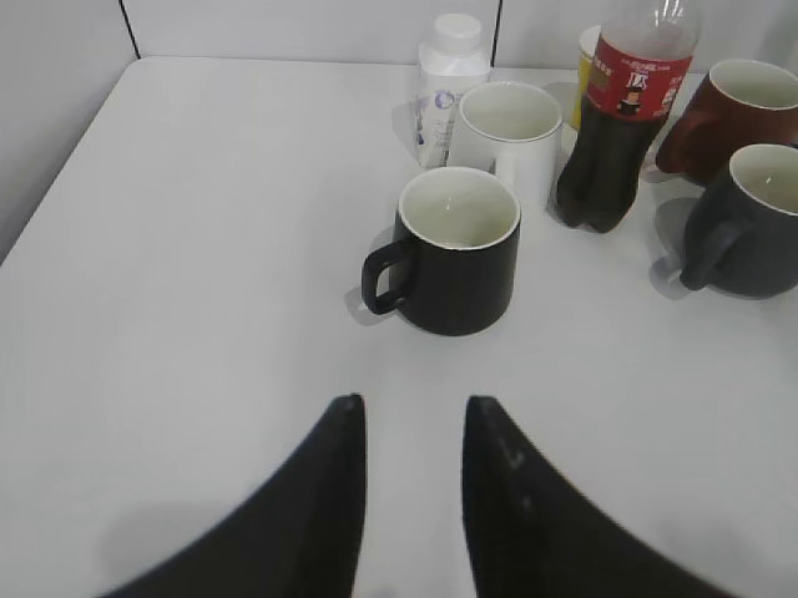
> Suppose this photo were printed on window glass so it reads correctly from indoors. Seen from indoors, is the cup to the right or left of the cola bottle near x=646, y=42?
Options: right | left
left
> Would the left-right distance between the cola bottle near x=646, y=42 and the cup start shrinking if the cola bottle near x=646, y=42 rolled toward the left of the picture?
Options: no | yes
yes
